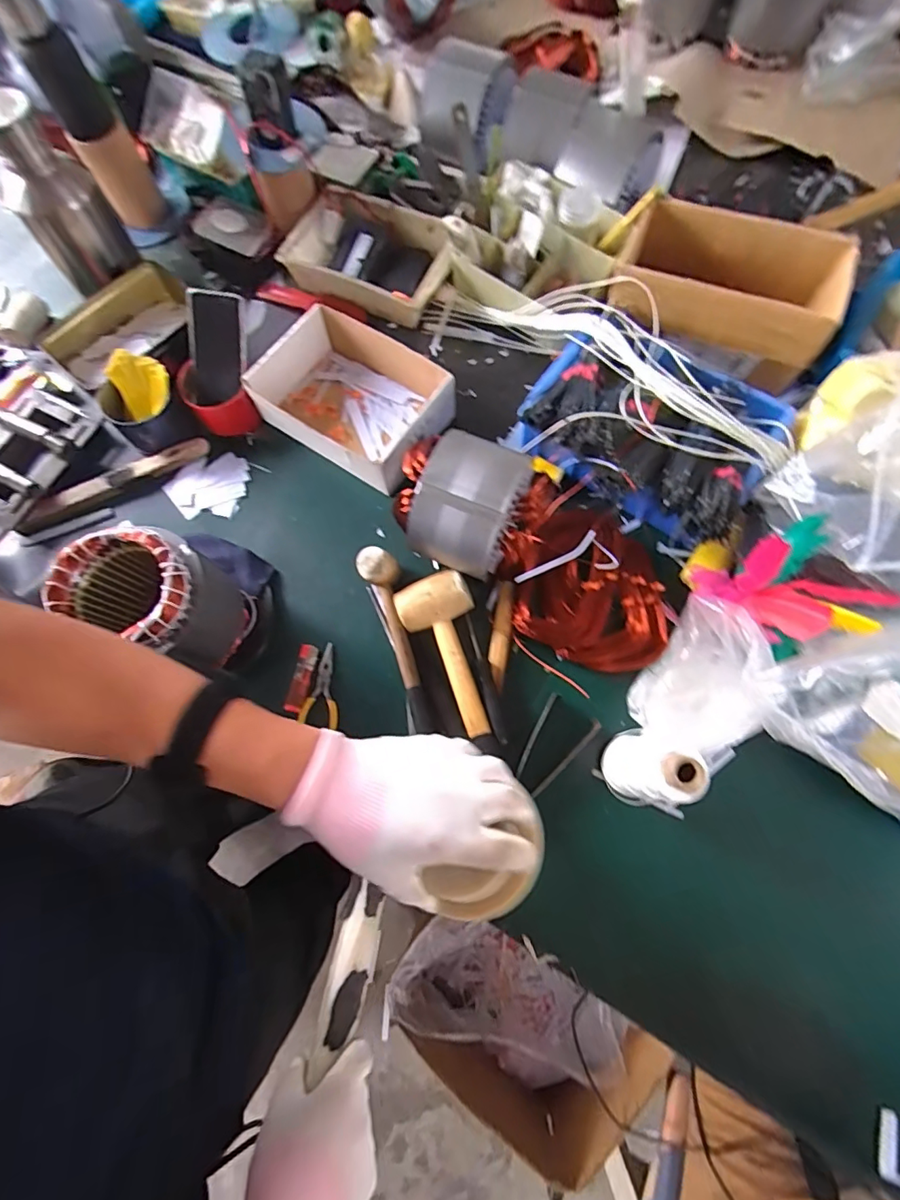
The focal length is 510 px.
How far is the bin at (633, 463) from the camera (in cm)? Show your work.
Endpoints: (552, 360), (755, 490)
Physical span: about 31.3 cm
Apparent span = sqrt((755 - 552)^2 + (490 - 360)^2) = 241 px
Depth = focal length * physical span / apparent span = 510 * 31.3 / 241 = 66.2 cm
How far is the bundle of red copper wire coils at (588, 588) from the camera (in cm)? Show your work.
Endpoints: (499, 570), (654, 570)
Physical span: about 19.5 cm
Apparent span = 654 - 499 = 155 px
Depth = focal length * physical span / apparent span = 510 * 19.5 / 155 = 64.2 cm
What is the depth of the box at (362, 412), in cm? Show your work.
Endpoints: (278, 339), (436, 436)
Physical span: about 26.2 cm
Apparent span = sqrt((436 - 278)^2 + (436 - 339)^2) = 185 px
Depth = focal length * physical span / apparent span = 510 * 26.2 / 185 = 72.2 cm
